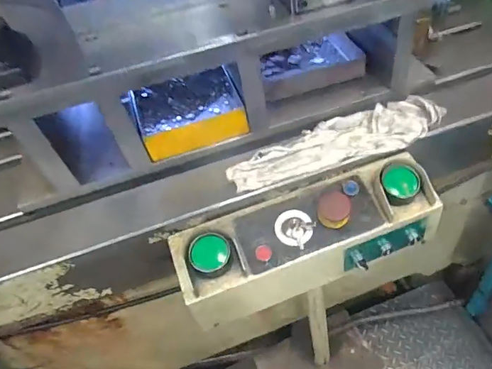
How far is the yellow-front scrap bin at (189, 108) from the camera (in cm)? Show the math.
Opposite edges: (137, 128), (241, 98)
Physical span ~ 23.0 cm
Span in the image = sqrt((241 - 137)**2 + (128 - 98)**2) = 108 px
Focal length ~ 400 px
Distance from the camera = focal length * physical span / span in the image = 400 * 23.0 / 108 = 85.2 cm
